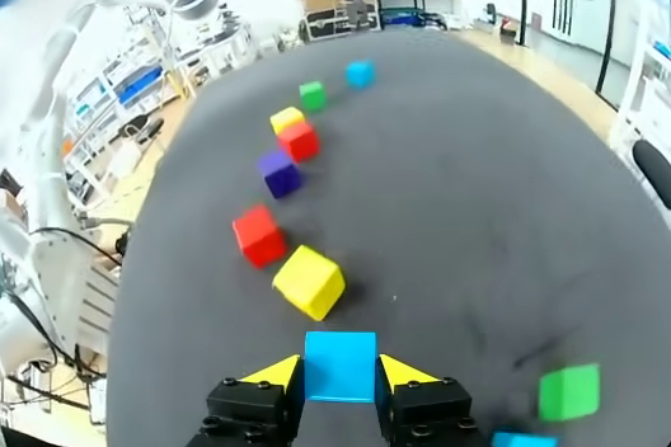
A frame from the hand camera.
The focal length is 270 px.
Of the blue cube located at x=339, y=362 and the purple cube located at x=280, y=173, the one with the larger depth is the purple cube.
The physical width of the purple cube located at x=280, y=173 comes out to 3.1 cm.
